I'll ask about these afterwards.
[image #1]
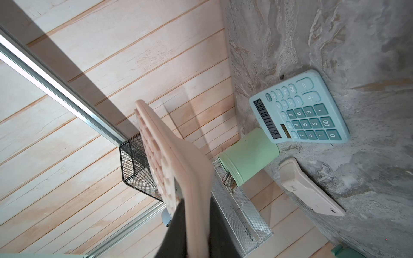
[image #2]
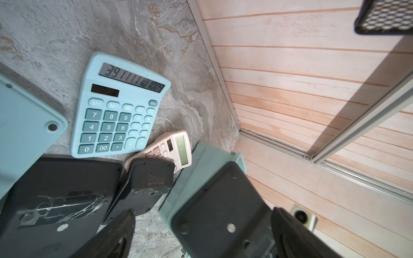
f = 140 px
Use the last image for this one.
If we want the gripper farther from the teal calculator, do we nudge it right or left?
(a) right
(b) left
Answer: (a)
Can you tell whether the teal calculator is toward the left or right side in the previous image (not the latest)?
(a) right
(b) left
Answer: (a)
